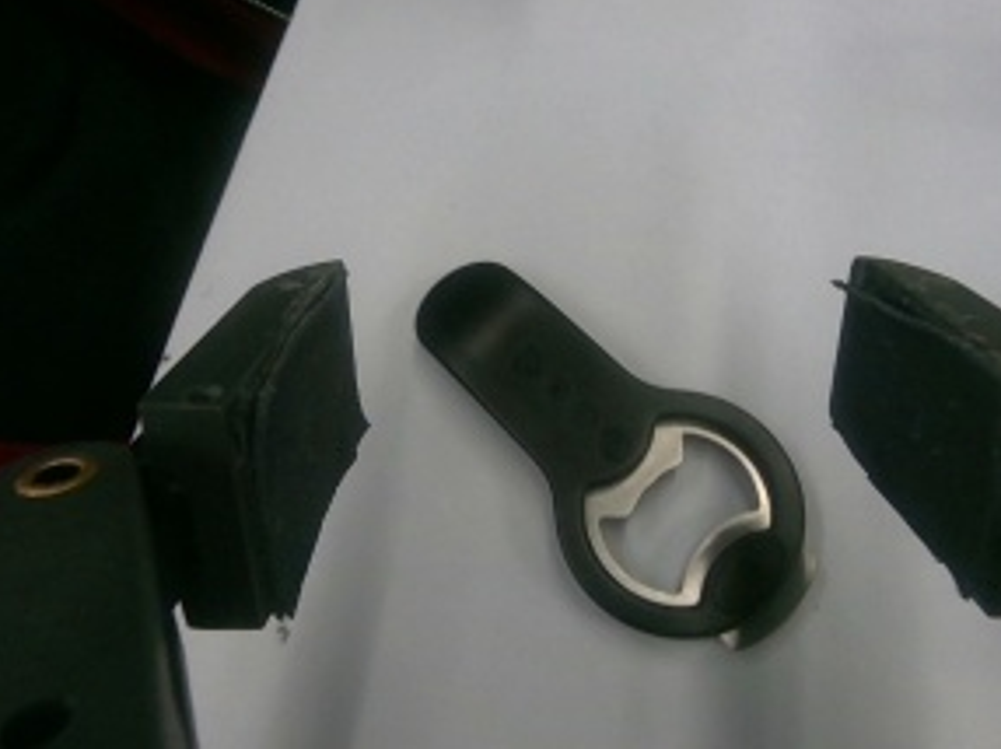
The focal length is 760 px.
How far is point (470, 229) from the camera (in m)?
0.19
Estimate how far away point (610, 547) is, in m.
0.15
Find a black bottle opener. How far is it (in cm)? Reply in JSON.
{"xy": [600, 425], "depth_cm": 14.9}
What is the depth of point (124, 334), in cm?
22.6
